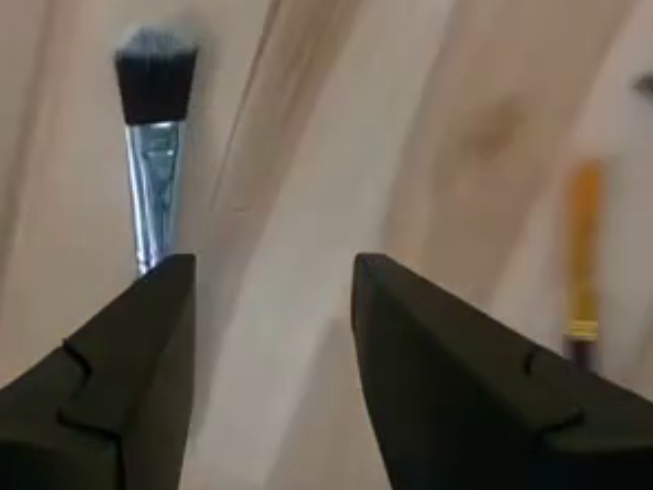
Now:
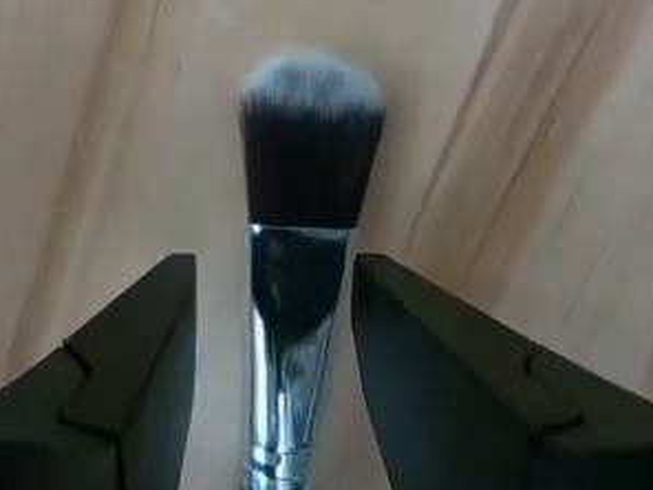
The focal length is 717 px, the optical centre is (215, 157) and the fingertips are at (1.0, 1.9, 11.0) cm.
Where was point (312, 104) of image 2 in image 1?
[149, 54]
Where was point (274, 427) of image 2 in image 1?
[146, 244]
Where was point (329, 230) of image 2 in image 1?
[170, 122]
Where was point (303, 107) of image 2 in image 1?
[144, 56]
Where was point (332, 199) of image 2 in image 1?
[171, 106]
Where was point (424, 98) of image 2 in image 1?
[226, 39]
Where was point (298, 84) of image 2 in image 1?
[143, 43]
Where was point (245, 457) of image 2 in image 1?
[134, 256]
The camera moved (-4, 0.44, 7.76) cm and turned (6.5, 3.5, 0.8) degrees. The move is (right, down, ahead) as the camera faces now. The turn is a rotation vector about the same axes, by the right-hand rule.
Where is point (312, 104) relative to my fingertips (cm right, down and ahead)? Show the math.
Same point in image 1: (149, 54)
Lens distortion: small
Without the rotation = (149, 54) rotated by (-6.5, -3.5, -0.8) degrees = (104, 137)
Disparity in x = 104 − 312 = -208 px
Pixels from centre = 104 − 215 = -111 px
Depth = (focal length × move right − pixels from centre × move ahead) ÷ disparity = (717 × (-4) − (-111) × 7.76) ÷ (-208) = (-2868 − (-861.36)) ÷ (-208) = -2006.64 ÷ (-208) = 9.6 cm
Right of the camera = (x − centre x) × depth ÷ focal length = (312 − 215) × 9.6 ÷ 717 = 1.3 cm
Down from the camera = (y − centre y) × depth ÷ focal length = (104 − 157) × 9.6 ÷ 717 = -0.7 cm
From the fingertips = (right, down, depth) − fingertips = (1.3, -0.7, 9.6) − (1.0, 1.9, 11.0) = (0.3, -2.6, -1.4) cm
Would the fingertips close on that exact spot? no
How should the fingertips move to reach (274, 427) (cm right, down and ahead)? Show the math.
Same point in image 1: (146, 244)
Lens distortion: small
Without the rotation = (146, 244) rotated by (-6.5, -3.5, -0.8) degrees = (101, 330)
Disparity in x = 101 − 274 = -173 px
Pixels from centre = 101 − 215 = -114 px
Depth = (focal length × move right − pixels from centre × move ahead) ÷ disparity = (717 × (-4) − (-114) × 7.76) ÷ (-173) = (-2868 − (-884.64)) ÷ (-173) = -1983.36 ÷ (-173) = 11.5 cm
Right of the camera = (x − centre x) × depth ÷ focal length = (274 − 215) × 11.5 ÷ 717 = 0.9 cm
Down from the camera = (y − centre y) × depth ÷ focal length = (427 − 157) × 11.5 ÷ 717 = 4.3 cm
From the fingertips = (right, down, depth) − fingertips = (0.9, 4.3, 11.5) − (1.0, 1.9, 11.0) = (-0.1, 2.4, 0.5) cm
Would the fingertips close on that exact spot? no
